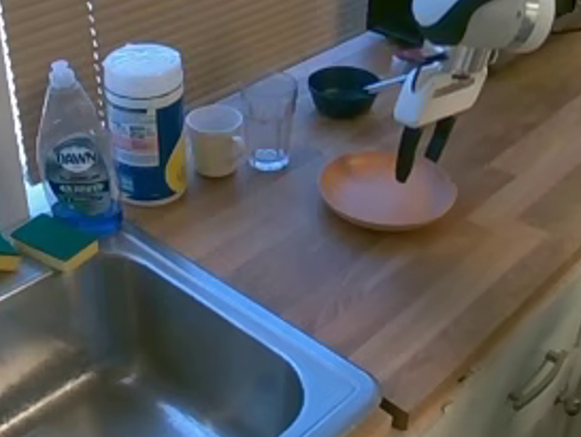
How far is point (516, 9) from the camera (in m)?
1.018
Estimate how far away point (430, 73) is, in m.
1.120
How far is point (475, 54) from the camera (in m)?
1.139
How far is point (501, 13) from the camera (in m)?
1.013
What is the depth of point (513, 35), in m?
1.033
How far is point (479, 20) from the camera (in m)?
1.003
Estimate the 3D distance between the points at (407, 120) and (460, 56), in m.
0.111
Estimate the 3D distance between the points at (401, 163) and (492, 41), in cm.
23.9
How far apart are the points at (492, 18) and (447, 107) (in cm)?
21.1
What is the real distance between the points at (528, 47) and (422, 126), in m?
0.182
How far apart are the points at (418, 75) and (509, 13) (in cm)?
14.6
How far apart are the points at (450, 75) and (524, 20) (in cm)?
15.3
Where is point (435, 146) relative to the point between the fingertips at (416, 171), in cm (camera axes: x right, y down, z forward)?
3.2, -3.7, 1.6
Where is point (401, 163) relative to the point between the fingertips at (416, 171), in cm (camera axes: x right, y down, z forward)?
-3.2, -1.3, -4.5
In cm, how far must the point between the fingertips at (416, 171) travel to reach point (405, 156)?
6.5
